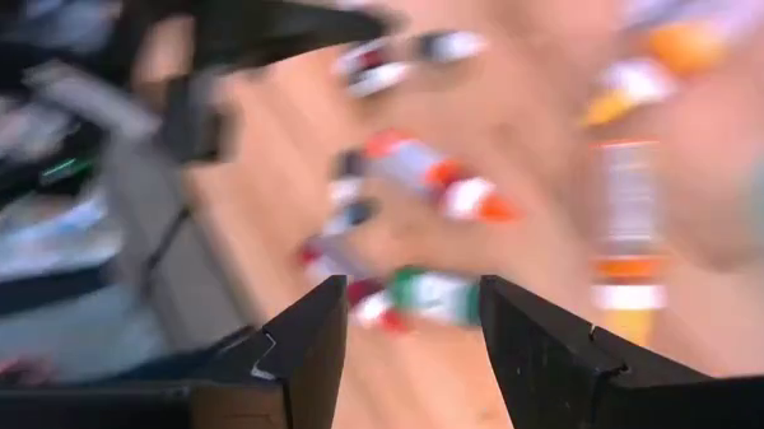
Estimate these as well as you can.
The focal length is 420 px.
Input: For a robot that picked up the green bottle @ (433,294), which way would it carry it to reach the yellow-orange bottle @ (629,292), left or right in the frame?
Output: Right.
Input: Would the fingertips end up beyond the yellow-orange bottle @ (629,292) if the gripper moved forward exactly 20 cm? (Y/N)
Output: Y.
